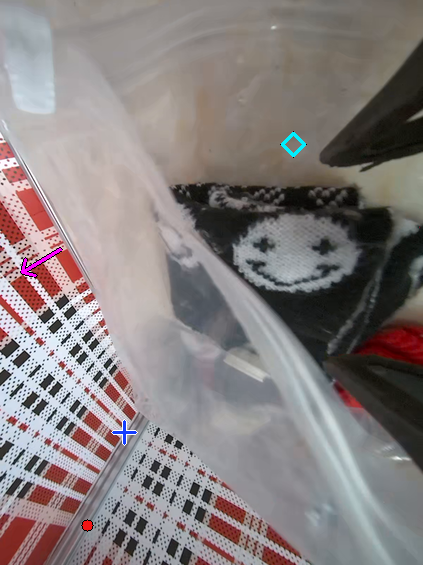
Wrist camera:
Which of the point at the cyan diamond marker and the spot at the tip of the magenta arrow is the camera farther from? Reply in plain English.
The spot at the tip of the magenta arrow, I'd say.
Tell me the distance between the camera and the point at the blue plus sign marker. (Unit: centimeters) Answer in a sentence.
The depth is 71.3 cm.
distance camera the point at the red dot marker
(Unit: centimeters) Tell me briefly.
Maybe 60.7 cm.
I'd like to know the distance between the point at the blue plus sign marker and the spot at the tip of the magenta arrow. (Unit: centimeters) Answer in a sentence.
My estimate is 56.4 cm.
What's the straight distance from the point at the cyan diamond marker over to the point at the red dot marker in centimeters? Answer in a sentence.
They're about 87.4 cm apart.
